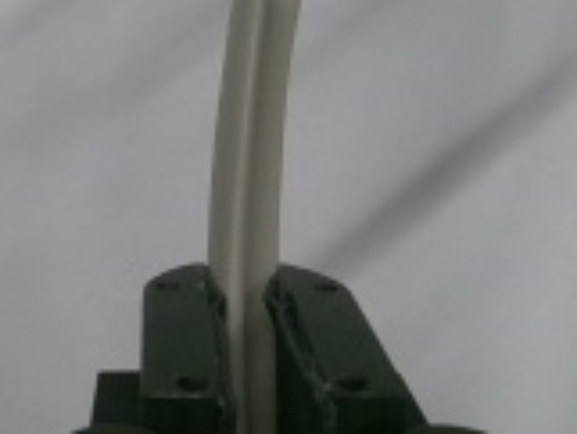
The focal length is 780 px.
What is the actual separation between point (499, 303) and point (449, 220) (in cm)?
2.3

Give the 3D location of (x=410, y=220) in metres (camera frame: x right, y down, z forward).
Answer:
(0.028, 0.001, 0.192)

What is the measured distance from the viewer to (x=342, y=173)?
7.78 inches

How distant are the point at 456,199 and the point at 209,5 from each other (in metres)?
0.087

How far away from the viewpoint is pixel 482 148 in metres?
0.202

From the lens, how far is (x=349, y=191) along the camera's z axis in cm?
19.5

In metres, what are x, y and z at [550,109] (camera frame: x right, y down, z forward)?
(0.063, -0.026, 0.209)

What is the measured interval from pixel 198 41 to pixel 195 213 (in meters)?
0.053

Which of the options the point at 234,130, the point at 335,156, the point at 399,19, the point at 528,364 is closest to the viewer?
the point at 234,130

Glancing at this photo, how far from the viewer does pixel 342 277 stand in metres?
0.184

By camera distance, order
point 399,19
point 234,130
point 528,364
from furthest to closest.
1. point 399,19
2. point 528,364
3. point 234,130

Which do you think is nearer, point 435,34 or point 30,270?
point 30,270

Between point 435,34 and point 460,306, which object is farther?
point 435,34

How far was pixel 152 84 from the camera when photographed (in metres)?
0.208

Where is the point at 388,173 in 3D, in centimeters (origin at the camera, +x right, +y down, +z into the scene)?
(2.3, -1.0, 19.8)

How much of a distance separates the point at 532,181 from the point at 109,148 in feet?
0.340

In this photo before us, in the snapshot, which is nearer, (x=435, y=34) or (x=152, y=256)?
(x=152, y=256)

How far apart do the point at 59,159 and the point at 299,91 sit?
6.5 centimetres

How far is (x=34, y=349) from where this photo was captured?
172 millimetres

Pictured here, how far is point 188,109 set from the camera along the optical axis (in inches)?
8.05

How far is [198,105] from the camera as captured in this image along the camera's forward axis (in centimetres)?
20.5

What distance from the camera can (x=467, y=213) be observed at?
0.194 m

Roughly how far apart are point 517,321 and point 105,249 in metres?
0.095
